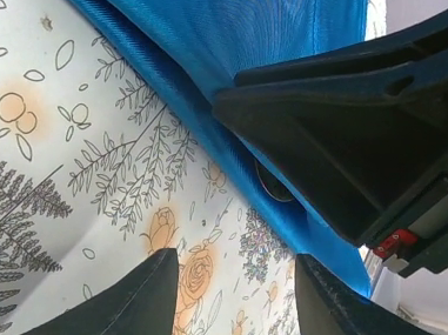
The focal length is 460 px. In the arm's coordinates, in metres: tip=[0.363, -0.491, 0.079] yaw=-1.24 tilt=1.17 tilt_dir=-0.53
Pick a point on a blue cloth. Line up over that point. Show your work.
Blue cloth: pixel (205, 0)
Where the gripper would land: (116, 237)
Gap right in the picture ≈ 0.037 m
Gap up in the picture ≈ 0.088 m
Picture right, in the arm's axes = (cos(yaw), sin(yaw)) = (cos(-1.24), sin(-1.24)) = (0.325, -0.946)
Picture up, in the arm's axes = (-sin(yaw), cos(yaw)) = (0.946, 0.325)
Move = gap right * picture right + gap up * picture up = 0.037 * (0.325, -0.946) + 0.088 * (0.946, 0.325) = (0.095, -0.006) m
Goal = tip + move = (0.363, -0.491) + (0.095, -0.006) = (0.458, -0.497) m
Distance to move = sqrt(0.095^2 + (-0.006)^2) = 0.095 m
Lined up before the move (within 0.02 m)? 0.095 >= 0.02, so no
